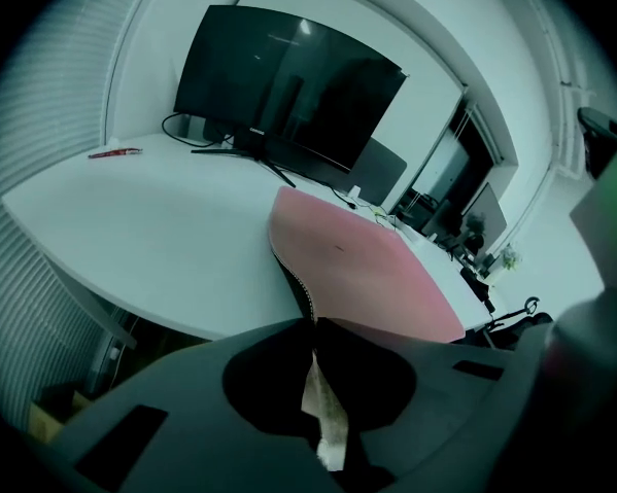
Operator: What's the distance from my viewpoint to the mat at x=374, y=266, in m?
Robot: 0.278 metres from the camera.
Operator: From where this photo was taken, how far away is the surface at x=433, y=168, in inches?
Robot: 36.6 inches or so.
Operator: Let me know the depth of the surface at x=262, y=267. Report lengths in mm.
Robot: Close to 185 millimetres.
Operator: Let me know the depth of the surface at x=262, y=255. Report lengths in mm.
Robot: 198 millimetres from the camera.
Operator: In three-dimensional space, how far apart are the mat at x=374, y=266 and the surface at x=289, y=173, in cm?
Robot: Approximately 46.2 centimetres.
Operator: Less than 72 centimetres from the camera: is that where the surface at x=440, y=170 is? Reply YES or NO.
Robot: NO
